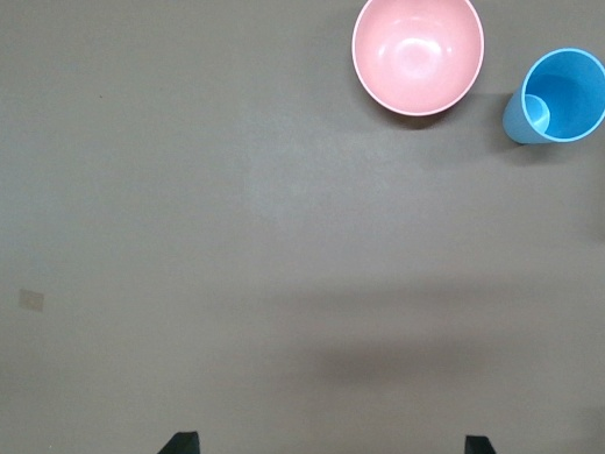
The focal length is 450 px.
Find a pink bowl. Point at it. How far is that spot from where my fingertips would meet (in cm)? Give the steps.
Where the fingertips would meet: pixel (336, 445), depth ≈ 16.4 cm
Pink bowl: pixel (418, 52), depth ≈ 49.6 cm
Ahead = object depth - fingertip depth = 49.6 - 16.4 = 33.2 cm
Right of the fingertips ≈ 6.9 cm
Down from the fingertips ≈ -31.3 cm
Distance = √(ahead² + right² + down²) = √(33.2² + 6.9² + (-31.3)²) = 46.1 cm
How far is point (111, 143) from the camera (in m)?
0.521
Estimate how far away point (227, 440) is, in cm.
57.7
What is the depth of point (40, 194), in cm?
52.9
